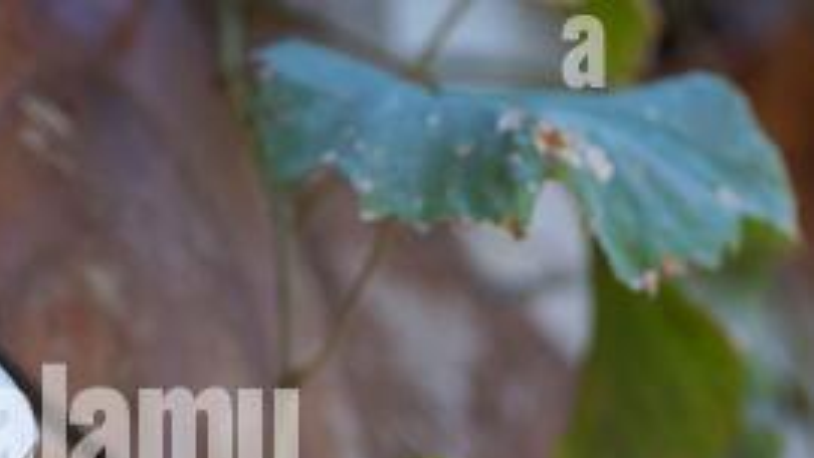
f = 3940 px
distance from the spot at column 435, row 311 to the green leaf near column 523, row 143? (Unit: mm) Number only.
296
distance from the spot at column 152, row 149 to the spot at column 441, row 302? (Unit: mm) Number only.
199
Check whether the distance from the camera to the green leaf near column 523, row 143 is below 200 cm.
Yes.
